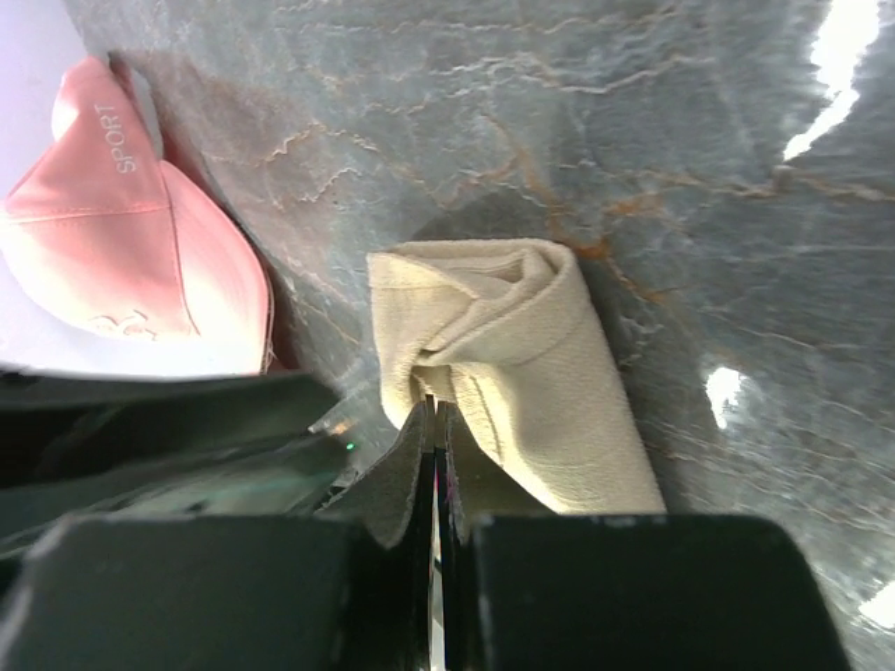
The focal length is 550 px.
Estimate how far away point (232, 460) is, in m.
0.131
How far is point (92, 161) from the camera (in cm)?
33.1
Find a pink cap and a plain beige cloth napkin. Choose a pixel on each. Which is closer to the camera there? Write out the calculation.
Pink cap: pixel (113, 241), depth ≈ 33.3 cm
Plain beige cloth napkin: pixel (485, 325), depth ≈ 11.6 cm
Compare the depths: 11.6 < 33.3
Answer: plain beige cloth napkin
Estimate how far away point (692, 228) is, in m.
0.097
